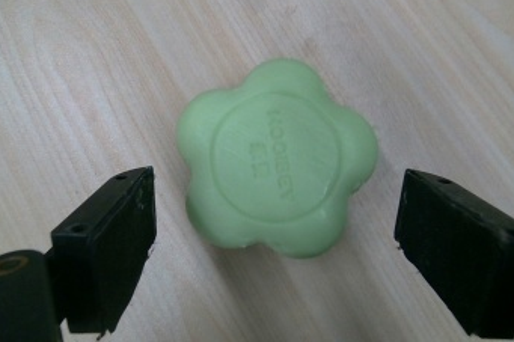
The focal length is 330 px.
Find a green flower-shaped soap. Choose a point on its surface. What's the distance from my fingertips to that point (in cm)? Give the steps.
Where the fingertips would meet: pixel (269, 180), depth ≈ 11.2 cm
Green flower-shaped soap: pixel (278, 148), depth ≈ 9.9 cm
Ahead = object depth - fingertip depth = 9.9 - 11.2 = -1.3 cm
Right of the fingertips ≈ 0.2 cm
Down from the fingertips ≈ -1.0 cm
Total distance = sqrt(ahead^2 + right^2 + down^2) = sqrt((-1.3)^2 + 0.2^2 + (-1.0)^2) = 1.7 cm
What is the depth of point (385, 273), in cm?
13.2
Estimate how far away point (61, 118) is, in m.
0.136
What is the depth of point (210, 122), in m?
0.101
